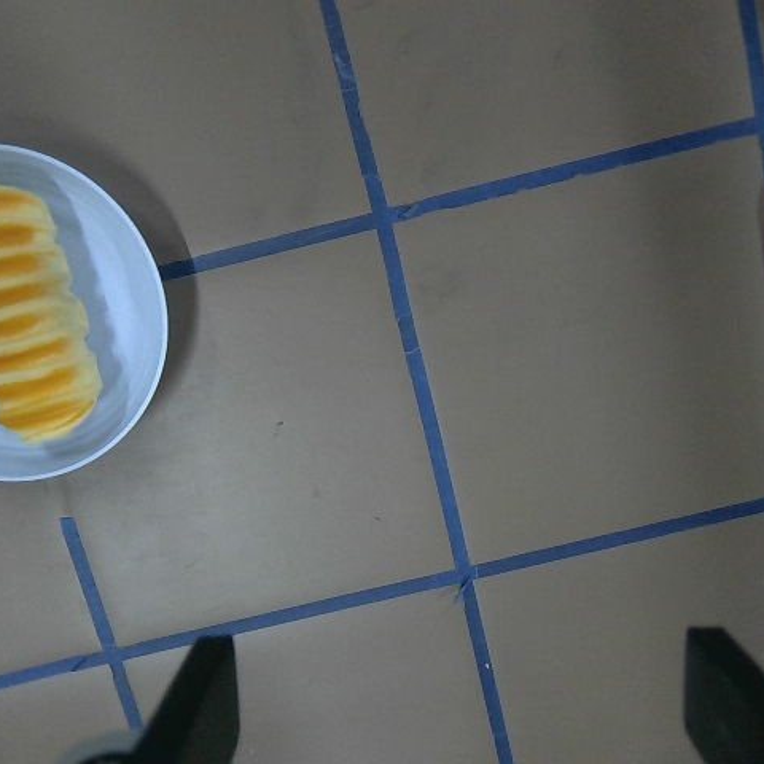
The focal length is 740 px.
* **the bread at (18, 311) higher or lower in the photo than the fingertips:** higher
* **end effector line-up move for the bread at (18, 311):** left by 23.1 centimeters / up by 6.9 centimeters
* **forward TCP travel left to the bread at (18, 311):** 27.0 centimeters
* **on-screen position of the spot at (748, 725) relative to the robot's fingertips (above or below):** below
